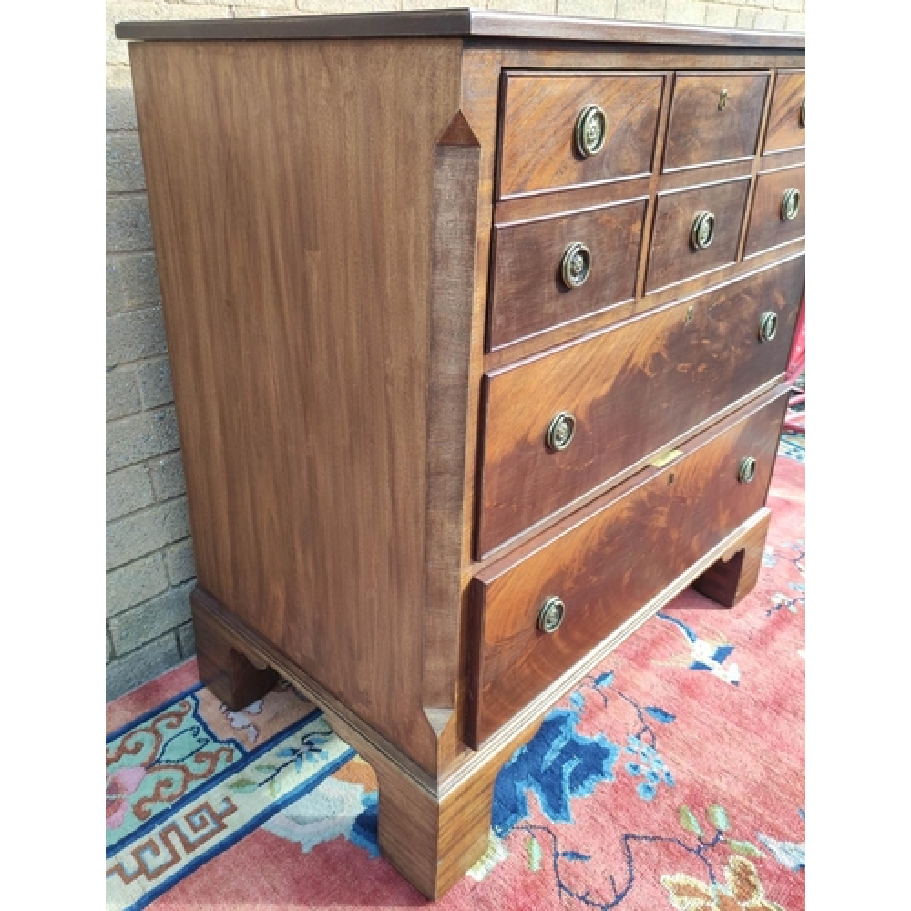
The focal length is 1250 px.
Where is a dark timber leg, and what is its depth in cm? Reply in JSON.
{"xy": [434, 813], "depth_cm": 145.6}
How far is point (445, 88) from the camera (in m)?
1.170
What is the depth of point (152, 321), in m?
1.670
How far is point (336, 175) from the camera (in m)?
1.281
